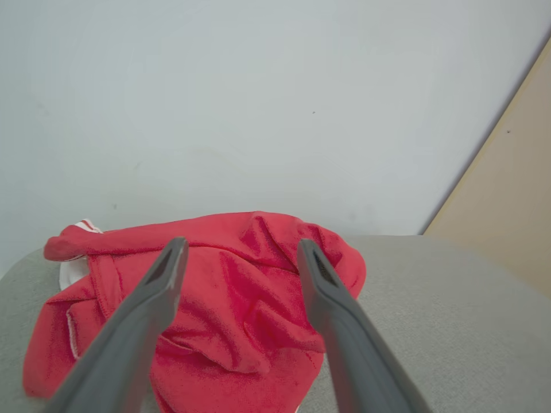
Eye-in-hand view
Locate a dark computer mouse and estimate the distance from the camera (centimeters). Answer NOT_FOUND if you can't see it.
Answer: NOT_FOUND
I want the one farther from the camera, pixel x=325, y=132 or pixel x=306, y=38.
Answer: pixel x=325, y=132
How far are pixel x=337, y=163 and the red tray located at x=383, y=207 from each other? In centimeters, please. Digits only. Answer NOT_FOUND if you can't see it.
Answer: NOT_FOUND
